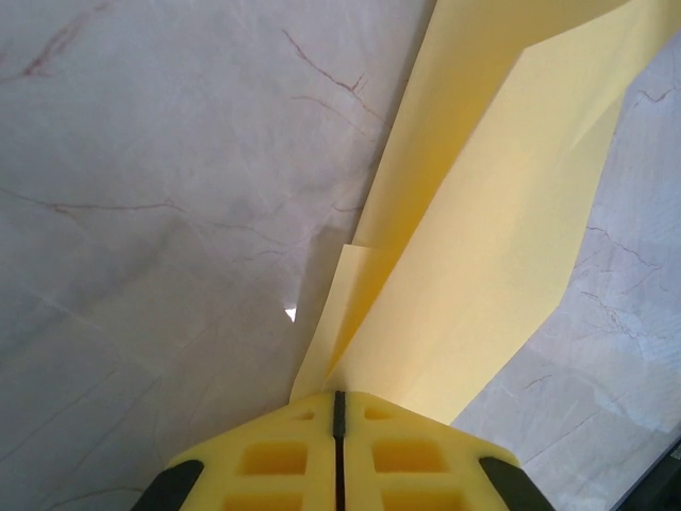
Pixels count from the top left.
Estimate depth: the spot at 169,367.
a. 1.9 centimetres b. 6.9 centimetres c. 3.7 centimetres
b
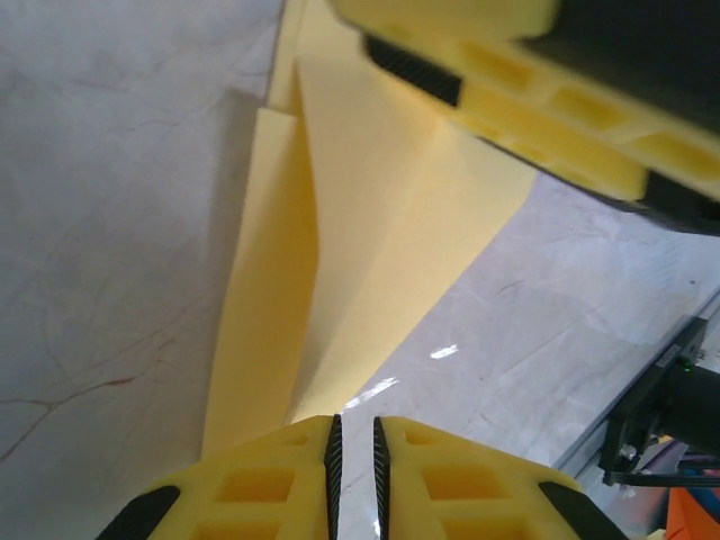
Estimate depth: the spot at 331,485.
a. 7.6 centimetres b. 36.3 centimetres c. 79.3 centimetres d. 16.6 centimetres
a
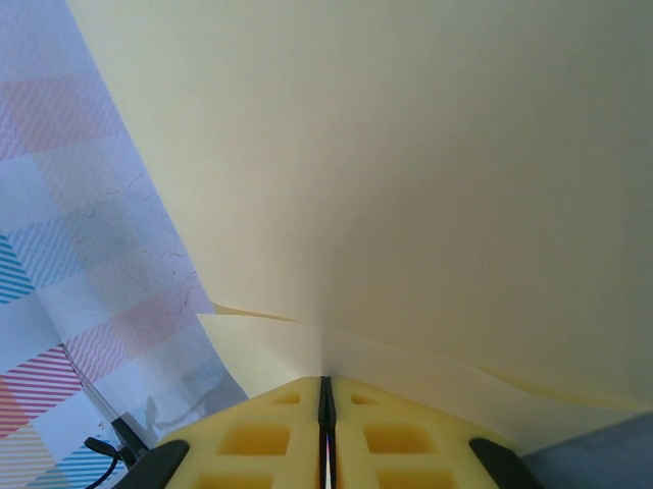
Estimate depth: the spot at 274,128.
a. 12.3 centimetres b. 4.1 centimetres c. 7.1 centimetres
c
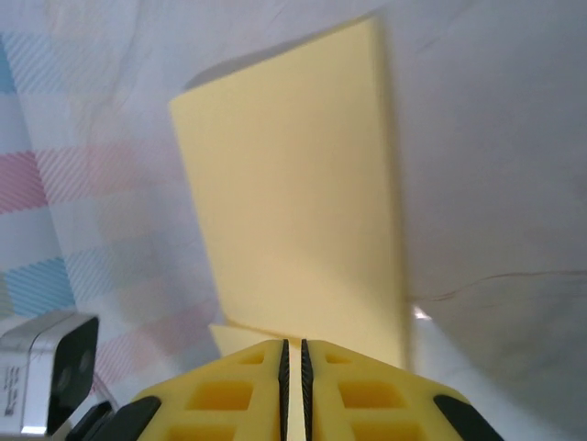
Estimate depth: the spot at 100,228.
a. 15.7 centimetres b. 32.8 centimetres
b
